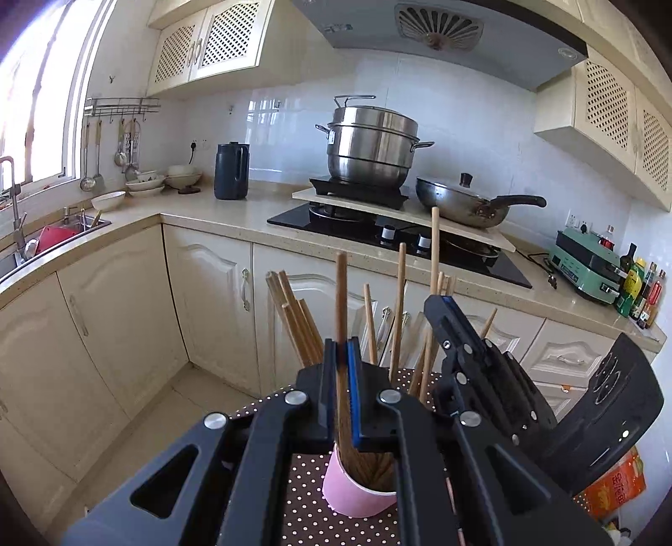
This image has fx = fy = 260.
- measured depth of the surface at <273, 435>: 61 mm
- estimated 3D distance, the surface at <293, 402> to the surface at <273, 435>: 16 mm
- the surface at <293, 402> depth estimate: 76 mm
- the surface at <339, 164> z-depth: 725 mm
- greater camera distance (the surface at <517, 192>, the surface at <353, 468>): the surface at <517, 192>
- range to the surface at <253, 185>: 1195 mm
